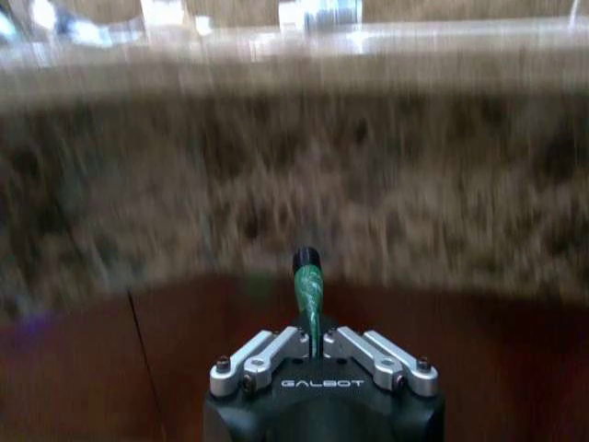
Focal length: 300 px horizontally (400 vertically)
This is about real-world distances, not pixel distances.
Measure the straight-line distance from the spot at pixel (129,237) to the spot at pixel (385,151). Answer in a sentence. The straight-line distance between the spot at pixel (129,237) and the spot at pixel (385,151) is 278mm.
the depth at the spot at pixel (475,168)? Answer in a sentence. The spot at pixel (475,168) is at a depth of 286mm.
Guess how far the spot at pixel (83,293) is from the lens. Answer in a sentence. From the lens, the spot at pixel (83,293) is about 323mm away.
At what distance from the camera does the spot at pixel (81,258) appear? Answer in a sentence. The estimated depth of the spot at pixel (81,258) from the camera is 309mm.
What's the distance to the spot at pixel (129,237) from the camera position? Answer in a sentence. From the viewpoint of this photo, the spot at pixel (129,237) is 325mm away.
